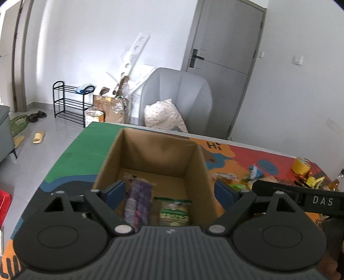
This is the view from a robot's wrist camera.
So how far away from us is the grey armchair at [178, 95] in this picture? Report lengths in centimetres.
106cm
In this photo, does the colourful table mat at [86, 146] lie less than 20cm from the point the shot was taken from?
No
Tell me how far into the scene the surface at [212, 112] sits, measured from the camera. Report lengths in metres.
2.03m
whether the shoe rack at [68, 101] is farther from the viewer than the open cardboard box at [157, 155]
Yes
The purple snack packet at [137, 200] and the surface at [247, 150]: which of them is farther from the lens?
The surface at [247, 150]
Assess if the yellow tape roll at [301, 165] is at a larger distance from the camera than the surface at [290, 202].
Yes
